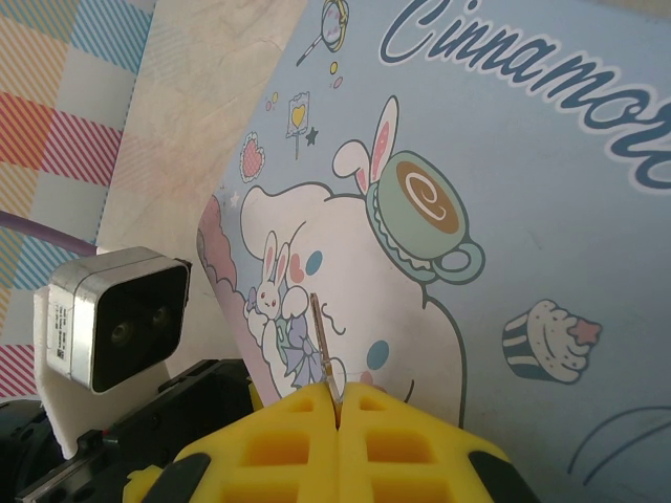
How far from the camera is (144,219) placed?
0.449 metres

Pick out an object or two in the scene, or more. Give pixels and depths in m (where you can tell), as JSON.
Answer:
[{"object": "lid", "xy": [545, 211], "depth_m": 0.082}, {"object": "key", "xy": [319, 336]}]

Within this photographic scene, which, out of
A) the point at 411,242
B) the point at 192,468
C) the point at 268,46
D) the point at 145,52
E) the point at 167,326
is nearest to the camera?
the point at 192,468

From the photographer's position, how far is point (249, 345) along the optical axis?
147 millimetres

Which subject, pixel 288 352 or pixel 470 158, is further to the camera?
pixel 288 352

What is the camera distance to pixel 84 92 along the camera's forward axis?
58.0 cm

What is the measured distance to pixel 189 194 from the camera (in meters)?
0.372

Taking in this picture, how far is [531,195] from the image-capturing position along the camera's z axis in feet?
0.277

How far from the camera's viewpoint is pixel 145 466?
5.59 inches

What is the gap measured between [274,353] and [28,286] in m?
0.633

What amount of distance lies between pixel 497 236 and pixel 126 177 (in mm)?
532

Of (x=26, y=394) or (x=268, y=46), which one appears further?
(x=26, y=394)

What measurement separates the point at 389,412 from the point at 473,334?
0.083ft

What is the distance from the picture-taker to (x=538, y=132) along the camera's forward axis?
86 mm

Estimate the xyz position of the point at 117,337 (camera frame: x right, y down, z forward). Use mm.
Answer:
(-71, 29, 138)

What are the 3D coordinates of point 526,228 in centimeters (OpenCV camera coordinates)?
(4.0, -0.5, 8.4)

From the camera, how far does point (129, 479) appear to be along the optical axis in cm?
13.4
